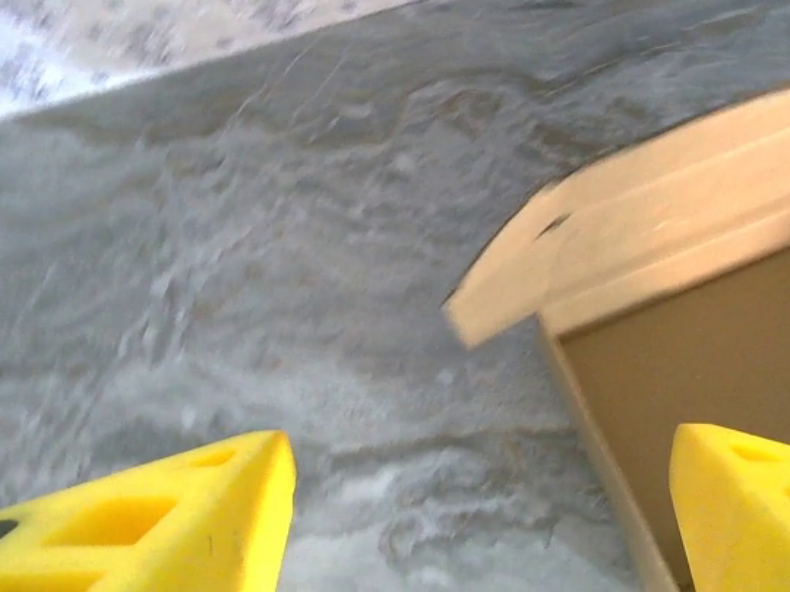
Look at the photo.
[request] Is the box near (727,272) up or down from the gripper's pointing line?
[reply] Down.
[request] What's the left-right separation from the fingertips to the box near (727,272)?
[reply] Right 16.8 cm.
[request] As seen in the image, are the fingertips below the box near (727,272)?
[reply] Yes.
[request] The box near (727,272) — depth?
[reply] 38.2 cm.
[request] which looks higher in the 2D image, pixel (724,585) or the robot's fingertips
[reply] The robot's fingertips.
